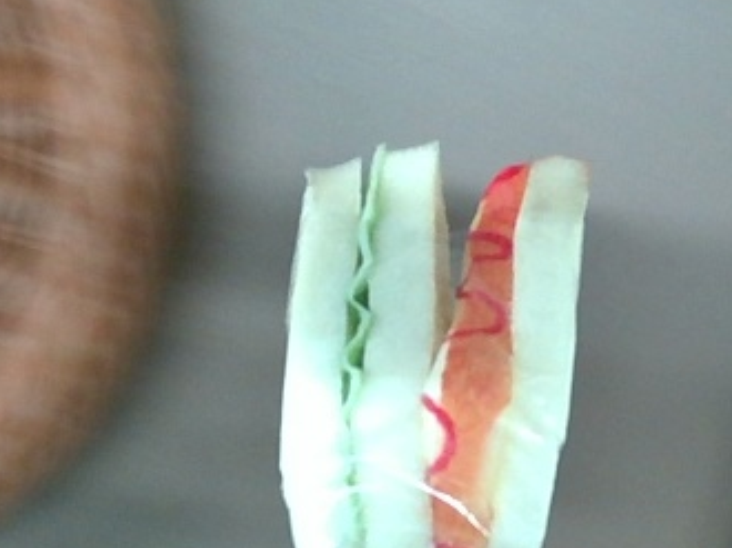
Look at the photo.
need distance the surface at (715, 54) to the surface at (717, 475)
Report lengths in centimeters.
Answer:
Somewhere around 14.5 centimeters.
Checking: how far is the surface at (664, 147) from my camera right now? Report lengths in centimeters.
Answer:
Approximately 26.8 centimeters.
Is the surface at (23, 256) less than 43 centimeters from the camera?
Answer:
yes
